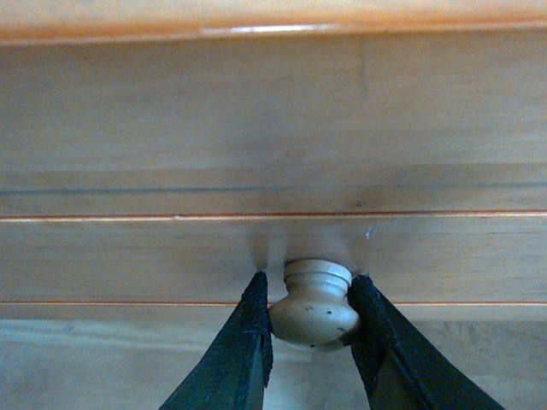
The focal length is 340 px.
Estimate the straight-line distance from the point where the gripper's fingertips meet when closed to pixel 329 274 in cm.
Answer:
1.8

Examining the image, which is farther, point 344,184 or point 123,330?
point 123,330

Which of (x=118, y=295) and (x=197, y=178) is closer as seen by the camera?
(x=197, y=178)

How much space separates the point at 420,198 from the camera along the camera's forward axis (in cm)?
6.1

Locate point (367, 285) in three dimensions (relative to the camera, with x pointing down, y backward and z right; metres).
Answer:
(0.019, -0.085, 0.023)

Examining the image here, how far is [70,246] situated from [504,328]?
45.5cm

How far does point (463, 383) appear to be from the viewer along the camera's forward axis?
0.06m

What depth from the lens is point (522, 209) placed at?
0.207 ft

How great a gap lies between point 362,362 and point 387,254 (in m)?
0.03

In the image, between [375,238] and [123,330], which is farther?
[123,330]

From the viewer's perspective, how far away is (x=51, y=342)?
40.2 cm

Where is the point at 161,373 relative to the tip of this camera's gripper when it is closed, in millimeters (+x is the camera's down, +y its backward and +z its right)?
(162, -278, -134)

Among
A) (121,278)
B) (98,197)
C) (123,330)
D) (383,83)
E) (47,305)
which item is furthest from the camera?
(123,330)

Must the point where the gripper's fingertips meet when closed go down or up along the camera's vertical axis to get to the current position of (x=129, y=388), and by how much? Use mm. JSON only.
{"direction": "down", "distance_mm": 176}

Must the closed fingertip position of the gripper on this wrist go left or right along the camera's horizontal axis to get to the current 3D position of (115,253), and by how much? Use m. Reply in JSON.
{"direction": "left", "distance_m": 0.046}

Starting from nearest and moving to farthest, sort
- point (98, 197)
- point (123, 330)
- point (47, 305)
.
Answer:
1. point (98, 197)
2. point (47, 305)
3. point (123, 330)

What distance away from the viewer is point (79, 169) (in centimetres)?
6.2

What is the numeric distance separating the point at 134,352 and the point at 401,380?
39.9 cm

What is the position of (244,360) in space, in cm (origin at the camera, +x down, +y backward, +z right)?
(3.0, -6.6, -0.6)

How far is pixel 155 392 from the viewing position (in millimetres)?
369

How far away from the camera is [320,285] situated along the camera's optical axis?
8.3cm

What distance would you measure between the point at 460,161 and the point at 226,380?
0.182 feet

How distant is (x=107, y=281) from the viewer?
10.1 centimetres

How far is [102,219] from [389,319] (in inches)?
2.53

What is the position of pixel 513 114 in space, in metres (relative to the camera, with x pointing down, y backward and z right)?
(-0.014, -0.049, 0.034)

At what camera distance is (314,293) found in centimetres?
8.2

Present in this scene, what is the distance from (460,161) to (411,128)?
1.2cm
